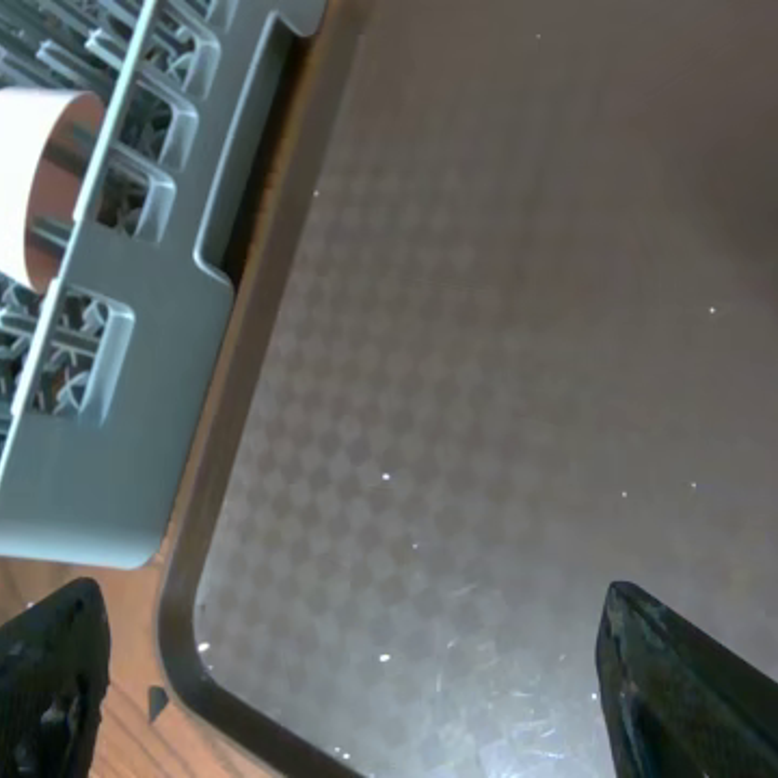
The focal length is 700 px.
For the next grasp on the brown tray at column 632, row 305, shift left or shift right?
right
Distance the end effector must still advance to draw even with the brown tray at column 632, row 305 in cm?
18.5
